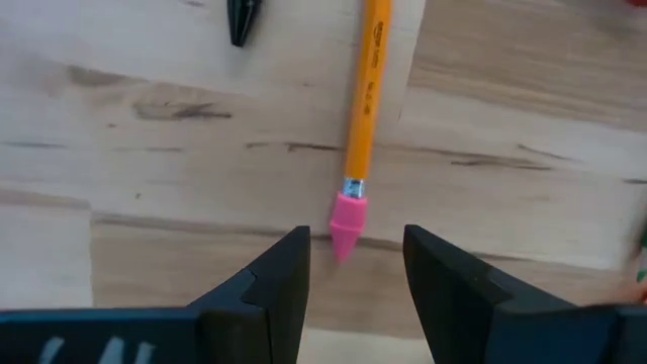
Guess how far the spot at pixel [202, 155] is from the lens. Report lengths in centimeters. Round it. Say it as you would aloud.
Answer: Eleven centimetres.
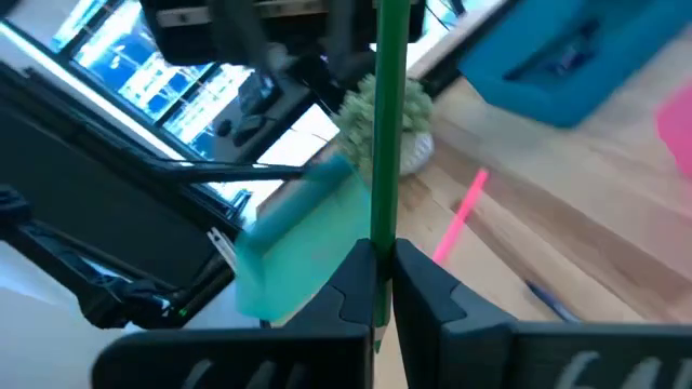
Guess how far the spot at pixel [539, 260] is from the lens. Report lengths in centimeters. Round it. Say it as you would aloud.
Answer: Thirty-four centimetres.
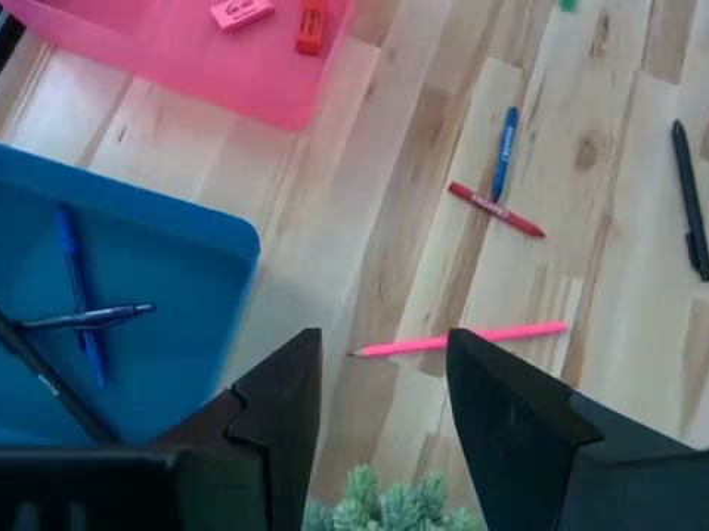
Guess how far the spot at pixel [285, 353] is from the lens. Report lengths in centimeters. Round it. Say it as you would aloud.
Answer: Nine centimetres.
